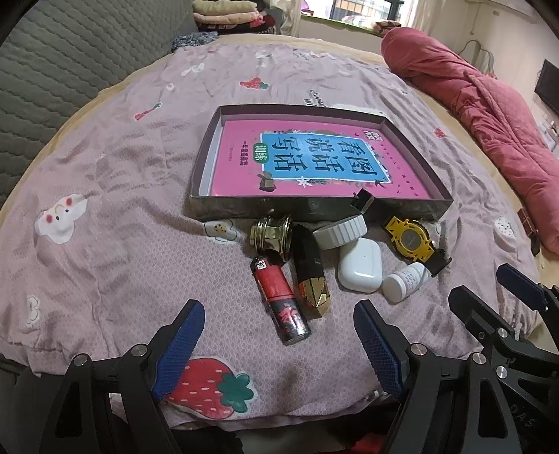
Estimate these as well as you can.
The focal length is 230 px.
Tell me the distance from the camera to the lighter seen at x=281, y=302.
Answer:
The depth is 17.6 cm.
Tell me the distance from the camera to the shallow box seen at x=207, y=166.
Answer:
The depth is 25.9 cm.
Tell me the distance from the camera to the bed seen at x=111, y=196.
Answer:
The depth is 22.6 cm.
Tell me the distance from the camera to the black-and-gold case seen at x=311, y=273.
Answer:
The depth is 18.6 cm.
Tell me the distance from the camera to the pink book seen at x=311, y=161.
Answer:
The depth is 28.7 cm.
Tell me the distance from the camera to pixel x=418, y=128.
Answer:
The depth is 42.4 cm.
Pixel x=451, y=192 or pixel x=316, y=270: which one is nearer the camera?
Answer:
Pixel x=316, y=270 is in front.
